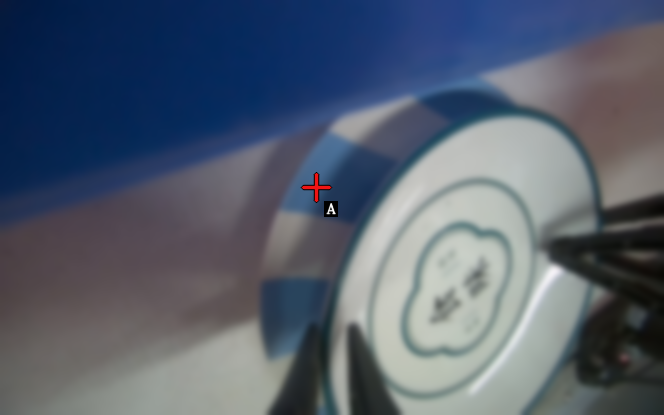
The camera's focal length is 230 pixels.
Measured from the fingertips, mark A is 0.06 metres away.
